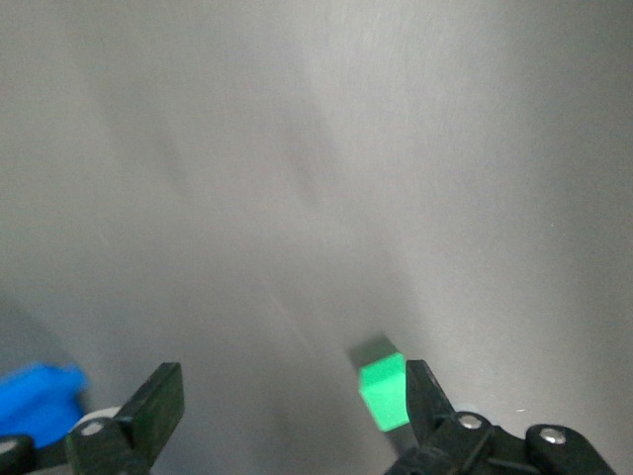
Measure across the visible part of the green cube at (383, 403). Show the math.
Real size ≈ 5.0 cm
Edge pixels: (381, 359), (385, 430)
Size in pixels = √((385 − 381)² + (430 − 359)²) = 71 px
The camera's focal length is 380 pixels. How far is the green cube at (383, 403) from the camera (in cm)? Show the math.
Distance from the camera = focal length × real size / size in pixels = 380 × 5.0 / 71 = 26.8 cm
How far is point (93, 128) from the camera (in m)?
0.305
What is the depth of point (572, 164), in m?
0.267
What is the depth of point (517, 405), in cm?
29.9
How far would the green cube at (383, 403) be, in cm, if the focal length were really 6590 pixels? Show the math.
Distance from the camera = focal length × real size / size in pixels = 6590 × 5.0 / 71 = 464.1 cm
